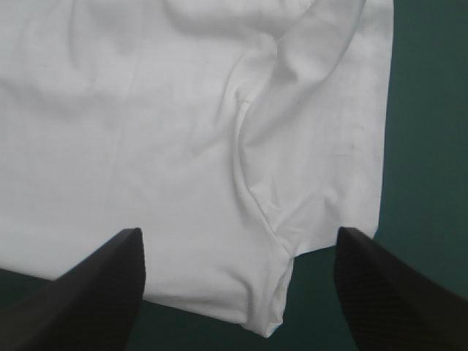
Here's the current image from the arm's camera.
> how far forward along the tool axis is the short sleeve near (322,146) relative to the finger tips
1. 15.9 cm 2. 7.9 cm
1. 15.9 cm
> How far sideways must you move the gripper to be aligned with the short sleeve near (322,146)?
1. right: 6.6 cm 2. left: 6.6 cm
1. right: 6.6 cm
